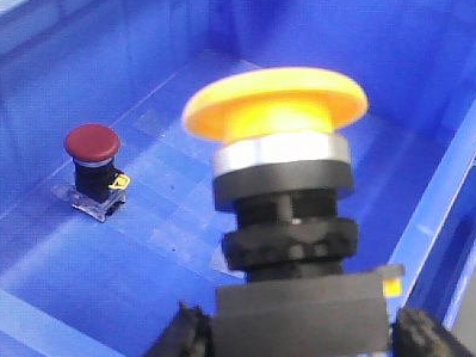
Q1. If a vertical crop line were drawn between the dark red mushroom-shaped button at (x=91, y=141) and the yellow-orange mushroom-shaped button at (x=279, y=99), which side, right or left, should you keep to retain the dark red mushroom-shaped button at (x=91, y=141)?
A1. Left.

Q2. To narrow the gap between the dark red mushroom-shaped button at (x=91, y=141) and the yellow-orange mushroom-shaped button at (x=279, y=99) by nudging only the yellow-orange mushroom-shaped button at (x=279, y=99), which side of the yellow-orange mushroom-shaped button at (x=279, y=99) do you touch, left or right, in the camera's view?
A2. Right.

